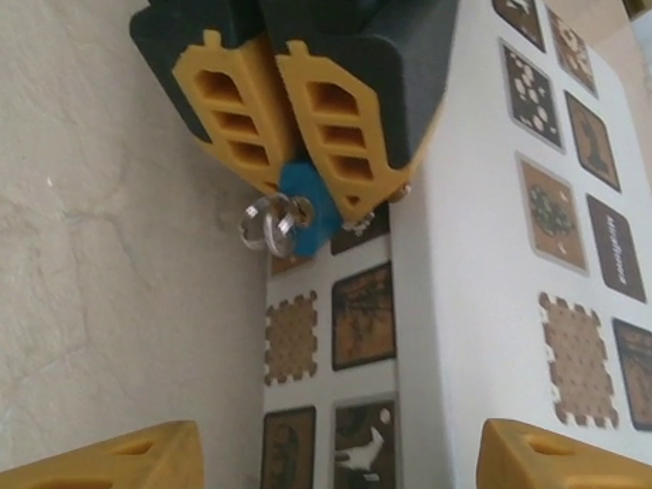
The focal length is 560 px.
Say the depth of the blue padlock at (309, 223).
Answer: 14.6 cm
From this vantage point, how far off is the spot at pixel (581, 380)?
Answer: 17.4 cm
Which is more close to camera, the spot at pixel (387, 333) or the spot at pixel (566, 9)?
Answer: The spot at pixel (387, 333)
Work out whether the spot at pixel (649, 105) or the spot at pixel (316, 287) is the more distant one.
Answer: The spot at pixel (649, 105)
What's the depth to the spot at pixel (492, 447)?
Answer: 8.6 cm
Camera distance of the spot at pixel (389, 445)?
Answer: 13.7 cm
